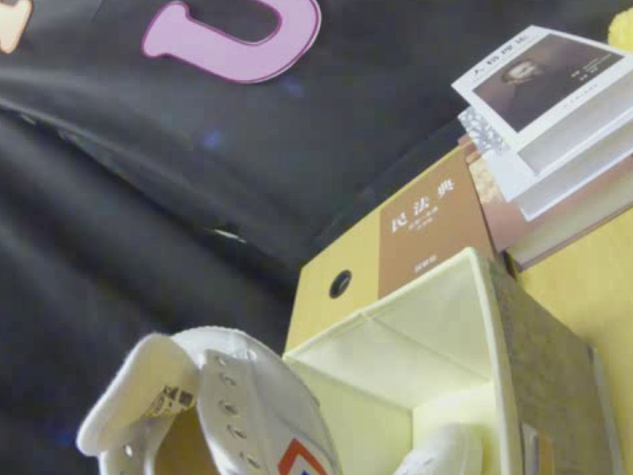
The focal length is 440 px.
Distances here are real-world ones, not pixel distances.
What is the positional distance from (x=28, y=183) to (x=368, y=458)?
897 millimetres

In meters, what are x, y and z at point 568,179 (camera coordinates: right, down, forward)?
(0.232, -0.075, 0.363)

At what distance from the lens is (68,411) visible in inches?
23.84

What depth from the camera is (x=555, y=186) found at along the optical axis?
14.63 inches

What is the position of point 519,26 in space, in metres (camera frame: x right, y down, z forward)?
(0.351, -0.474, 0.659)

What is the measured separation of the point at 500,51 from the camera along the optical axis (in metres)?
0.550

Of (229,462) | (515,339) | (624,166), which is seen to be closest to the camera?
(229,462)

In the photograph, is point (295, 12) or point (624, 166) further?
point (295, 12)

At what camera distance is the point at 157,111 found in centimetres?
88.6

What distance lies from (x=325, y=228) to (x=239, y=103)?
1.291 ft

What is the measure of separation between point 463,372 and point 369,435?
101 mm

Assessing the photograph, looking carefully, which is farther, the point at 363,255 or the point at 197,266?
the point at 197,266

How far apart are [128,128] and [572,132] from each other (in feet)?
2.890

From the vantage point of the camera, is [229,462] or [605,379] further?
[605,379]

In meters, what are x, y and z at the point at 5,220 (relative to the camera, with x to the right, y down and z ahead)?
(-0.623, -0.079, 0.726)

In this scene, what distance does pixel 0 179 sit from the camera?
76.2 centimetres

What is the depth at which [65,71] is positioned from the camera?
815mm

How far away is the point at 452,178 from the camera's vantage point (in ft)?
1.906

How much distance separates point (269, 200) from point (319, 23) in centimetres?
47.0

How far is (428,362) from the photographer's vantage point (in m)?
0.318

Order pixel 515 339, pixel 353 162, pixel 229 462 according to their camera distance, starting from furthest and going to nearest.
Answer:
pixel 353 162 > pixel 515 339 > pixel 229 462

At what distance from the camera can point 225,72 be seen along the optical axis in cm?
82.6

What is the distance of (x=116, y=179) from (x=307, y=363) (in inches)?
30.73
